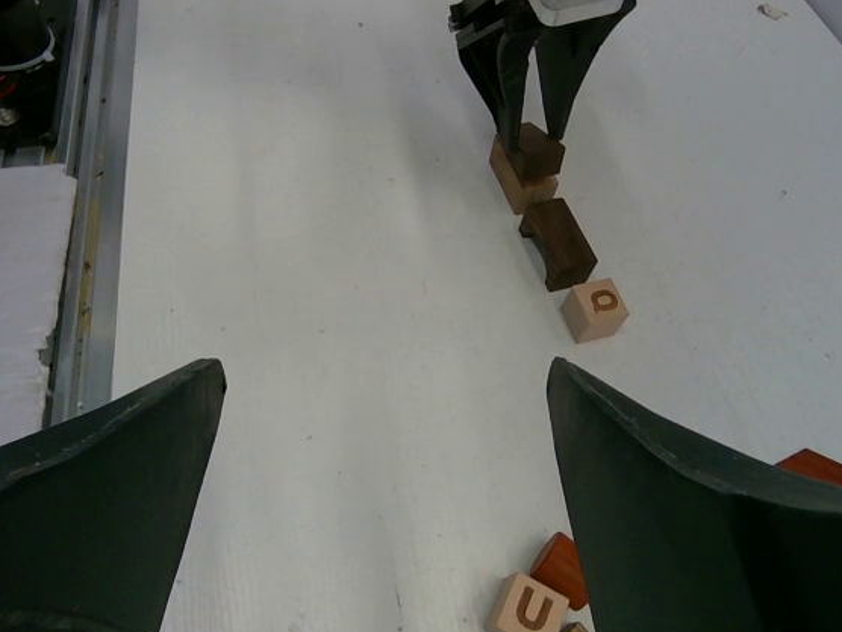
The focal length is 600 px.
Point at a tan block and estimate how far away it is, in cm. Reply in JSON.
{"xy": [527, 613], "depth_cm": 29.5}
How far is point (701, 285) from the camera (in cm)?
44.2
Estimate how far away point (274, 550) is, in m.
0.328
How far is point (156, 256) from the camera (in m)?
0.420
